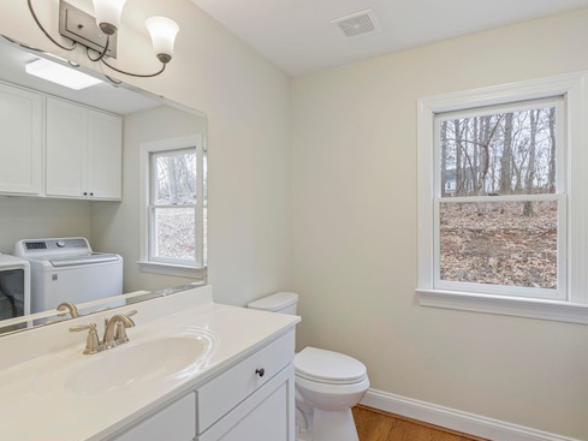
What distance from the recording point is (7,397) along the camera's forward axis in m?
0.83

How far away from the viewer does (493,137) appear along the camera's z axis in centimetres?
202

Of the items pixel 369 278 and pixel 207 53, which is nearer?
pixel 207 53

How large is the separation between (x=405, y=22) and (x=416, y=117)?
0.53m

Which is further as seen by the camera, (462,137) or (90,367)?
(462,137)

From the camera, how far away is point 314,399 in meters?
1.75

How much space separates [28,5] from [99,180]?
0.59 metres

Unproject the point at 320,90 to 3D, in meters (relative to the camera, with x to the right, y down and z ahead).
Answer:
(0.20, -0.95, 2.46)

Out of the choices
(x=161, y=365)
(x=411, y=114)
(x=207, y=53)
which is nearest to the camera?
(x=161, y=365)

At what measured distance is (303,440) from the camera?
186cm

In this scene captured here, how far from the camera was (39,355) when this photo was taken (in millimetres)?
1060

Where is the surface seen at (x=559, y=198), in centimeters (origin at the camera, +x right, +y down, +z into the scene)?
(148, -12, 180)

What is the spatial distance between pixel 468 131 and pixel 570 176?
1.98 ft

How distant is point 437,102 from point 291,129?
104 cm

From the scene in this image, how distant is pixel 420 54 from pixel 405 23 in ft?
0.99

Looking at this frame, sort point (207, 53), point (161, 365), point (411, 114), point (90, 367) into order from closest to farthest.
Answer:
point (90, 367)
point (161, 365)
point (207, 53)
point (411, 114)

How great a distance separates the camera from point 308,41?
2073mm

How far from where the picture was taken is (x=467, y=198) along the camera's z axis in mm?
2042

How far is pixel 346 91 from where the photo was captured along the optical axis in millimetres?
2348

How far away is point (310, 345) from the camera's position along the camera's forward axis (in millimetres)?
2453

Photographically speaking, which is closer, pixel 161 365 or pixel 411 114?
pixel 161 365

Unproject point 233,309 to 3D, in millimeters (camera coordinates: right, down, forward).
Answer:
(-302, 453, 1641)

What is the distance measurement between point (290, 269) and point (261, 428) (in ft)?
4.52
